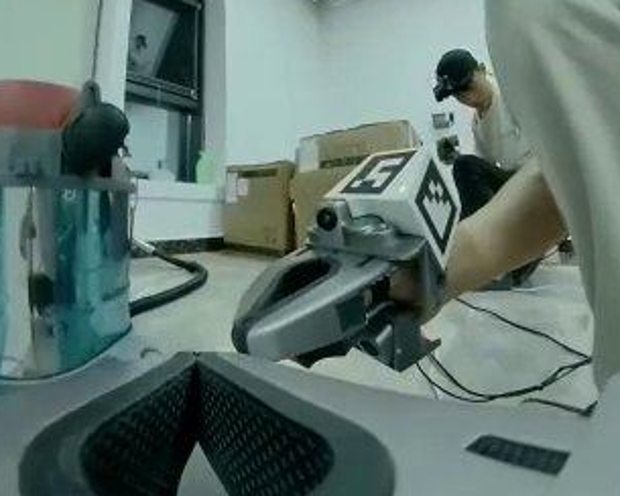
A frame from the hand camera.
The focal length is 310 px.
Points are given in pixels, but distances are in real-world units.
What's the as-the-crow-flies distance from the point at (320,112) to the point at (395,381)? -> 2.771 meters
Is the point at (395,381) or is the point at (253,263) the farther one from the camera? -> the point at (253,263)
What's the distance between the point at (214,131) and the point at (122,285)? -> 1.789 meters
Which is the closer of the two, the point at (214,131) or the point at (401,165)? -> the point at (401,165)
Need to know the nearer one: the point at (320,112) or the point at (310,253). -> the point at (310,253)
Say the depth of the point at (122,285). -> 0.353 meters
